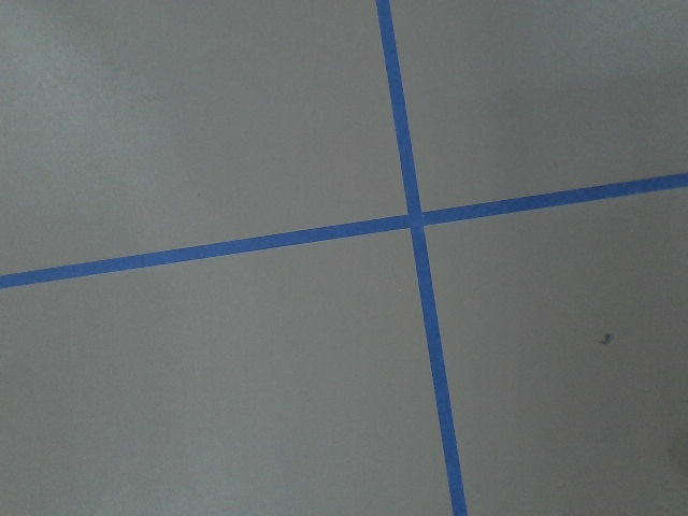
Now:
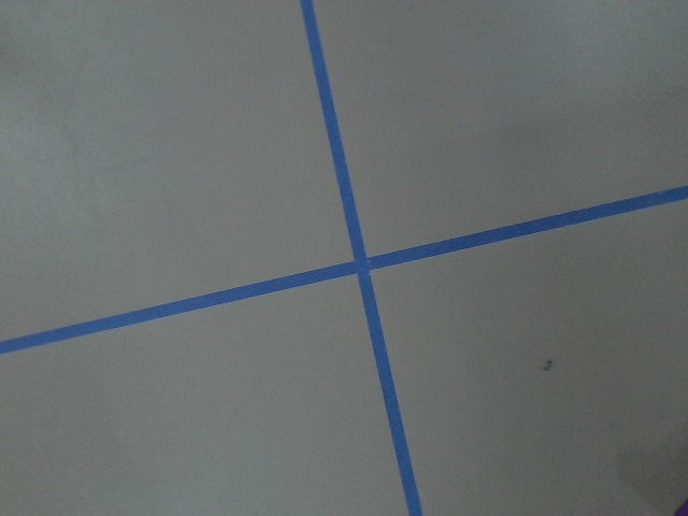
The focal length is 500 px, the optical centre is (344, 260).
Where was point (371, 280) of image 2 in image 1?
[424, 236]
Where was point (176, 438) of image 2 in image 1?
[207, 386]
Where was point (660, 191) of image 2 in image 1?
out of view
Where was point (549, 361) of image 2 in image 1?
[607, 334]
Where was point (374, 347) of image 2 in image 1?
[422, 307]
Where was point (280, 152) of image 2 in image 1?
[335, 92]
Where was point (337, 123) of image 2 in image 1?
[399, 65]
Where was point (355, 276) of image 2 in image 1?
[407, 231]
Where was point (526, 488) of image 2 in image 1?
[571, 464]
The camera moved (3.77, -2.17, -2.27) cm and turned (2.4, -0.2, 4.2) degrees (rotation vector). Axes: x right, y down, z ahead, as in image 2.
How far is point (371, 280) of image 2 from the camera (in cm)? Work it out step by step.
Same point in image 1: (424, 236)
Lens distortion: small
With the camera's turn undone = (424, 236) rotated by (-2.4, 0.2, -4.2) degrees = (424, 251)
Shift in x = 424 - 371 = 53 px
Pixels from centre = 424 - 344 = 80 px
Depth = (focal length * move right - pixels from centre * move ahead) / shift = (500 * 3.77 - 80 * (-2.27)) / 53 = (1885 - (-181.6)) / 53 = 2066.6 / 53 = 39.0 cm
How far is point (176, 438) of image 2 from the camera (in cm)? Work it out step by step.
Same point in image 1: (207, 386)
Lens distortion: small
With the camera's turn undone = (207, 386) rotated by (-2.4, 0.2, -4.2) degrees = (218, 418)
Shift in x = 218 - 176 = 42 px
Pixels from centre = 218 - 344 = -126 px
Depth = (focal length * move right - pixels from centre * move ahead) / shift = (500 * 3.77 - (-126) * (-2.27)) / 42 = (1885 - 286.02) / 42 = 1598.98 / 42 = 38.1 cm
